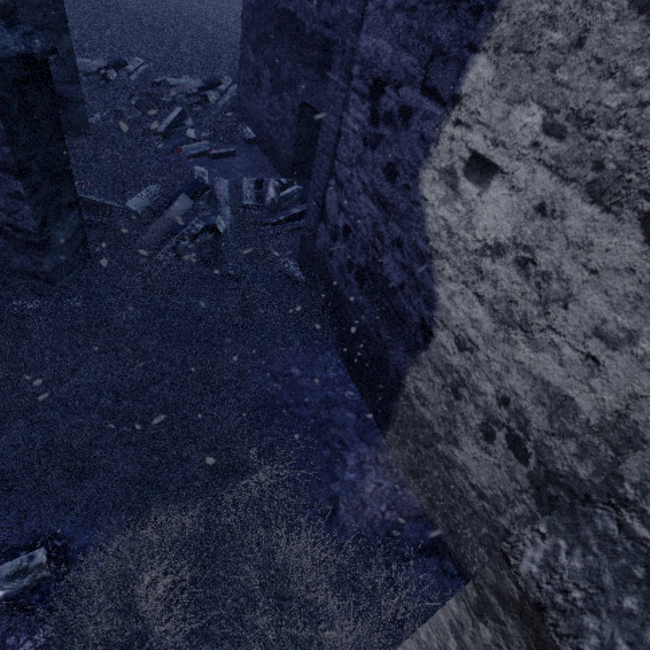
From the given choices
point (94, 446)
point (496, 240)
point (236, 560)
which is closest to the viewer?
point (496, 240)

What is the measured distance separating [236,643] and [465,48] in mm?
3583

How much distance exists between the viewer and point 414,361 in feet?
10.9

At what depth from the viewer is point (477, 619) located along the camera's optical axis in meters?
1.15

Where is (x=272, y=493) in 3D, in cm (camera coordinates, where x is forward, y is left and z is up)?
(311, 37, -122)

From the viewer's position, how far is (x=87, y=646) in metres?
2.35

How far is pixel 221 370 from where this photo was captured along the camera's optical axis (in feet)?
11.7

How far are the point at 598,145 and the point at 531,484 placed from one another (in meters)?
1.77

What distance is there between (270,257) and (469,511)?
144 inches

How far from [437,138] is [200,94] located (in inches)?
303

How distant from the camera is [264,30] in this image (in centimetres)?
744

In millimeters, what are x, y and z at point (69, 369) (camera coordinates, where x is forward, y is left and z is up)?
(3418, 2006, -348)

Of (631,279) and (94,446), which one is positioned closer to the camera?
(631,279)

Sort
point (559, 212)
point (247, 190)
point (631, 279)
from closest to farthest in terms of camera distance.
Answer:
1. point (631, 279)
2. point (559, 212)
3. point (247, 190)

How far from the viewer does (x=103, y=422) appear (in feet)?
10.1

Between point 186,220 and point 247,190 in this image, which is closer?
point 186,220

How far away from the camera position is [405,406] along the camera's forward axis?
3.50 metres

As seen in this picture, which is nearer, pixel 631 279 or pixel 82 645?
pixel 631 279

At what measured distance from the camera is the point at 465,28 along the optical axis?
97.6 inches

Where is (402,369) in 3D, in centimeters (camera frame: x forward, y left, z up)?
(348, -64, -36)

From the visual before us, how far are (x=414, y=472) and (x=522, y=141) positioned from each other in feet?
8.26

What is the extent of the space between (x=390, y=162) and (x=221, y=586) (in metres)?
3.10

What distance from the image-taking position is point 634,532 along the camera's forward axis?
33.0 inches
